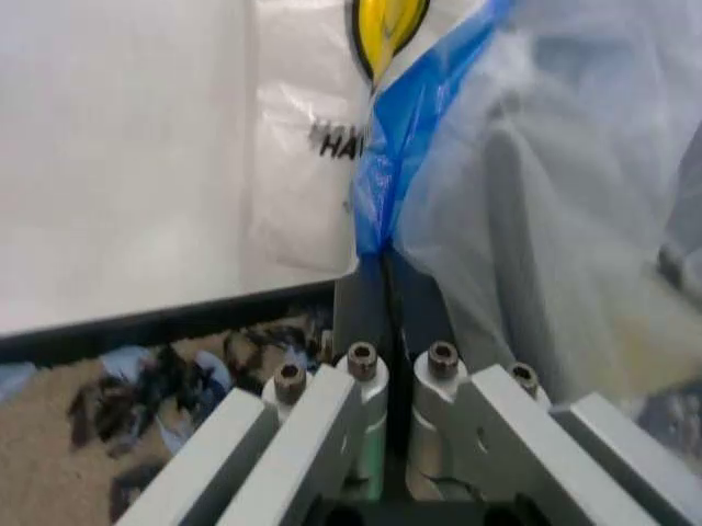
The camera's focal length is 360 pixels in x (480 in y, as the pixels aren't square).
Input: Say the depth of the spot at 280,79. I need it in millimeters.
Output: 303 millimeters
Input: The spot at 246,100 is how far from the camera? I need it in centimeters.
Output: 35.2 centimeters
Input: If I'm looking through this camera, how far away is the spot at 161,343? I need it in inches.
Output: 18.5 inches
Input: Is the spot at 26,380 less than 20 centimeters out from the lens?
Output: no
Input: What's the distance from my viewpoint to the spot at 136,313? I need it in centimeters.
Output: 44.2 centimeters
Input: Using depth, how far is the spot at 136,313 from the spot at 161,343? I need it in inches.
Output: 1.8 inches
